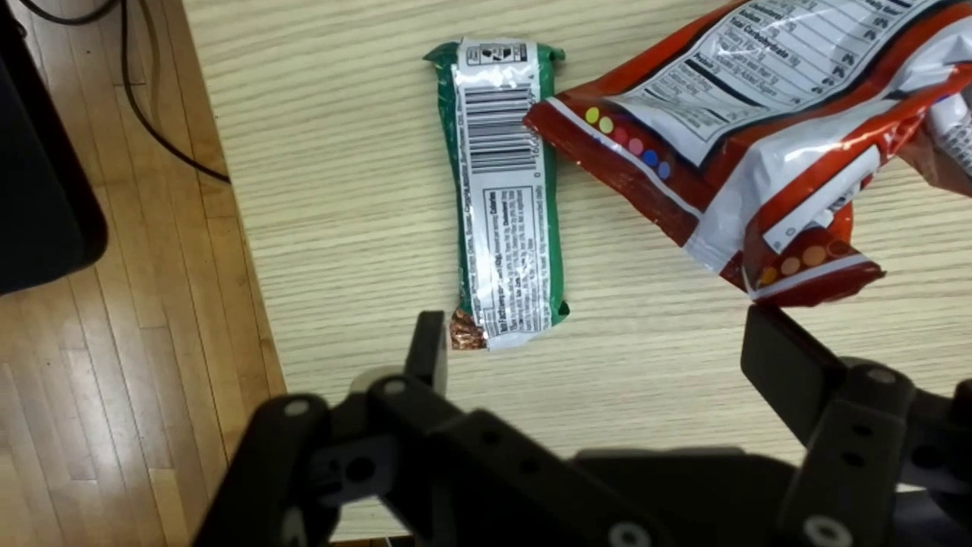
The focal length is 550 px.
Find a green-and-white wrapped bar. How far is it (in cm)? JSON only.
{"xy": [508, 205], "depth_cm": 21.5}
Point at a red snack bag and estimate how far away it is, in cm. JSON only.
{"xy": [729, 137], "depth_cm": 15.4}
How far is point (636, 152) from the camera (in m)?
0.179
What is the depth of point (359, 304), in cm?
25.5
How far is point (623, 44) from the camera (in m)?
0.220
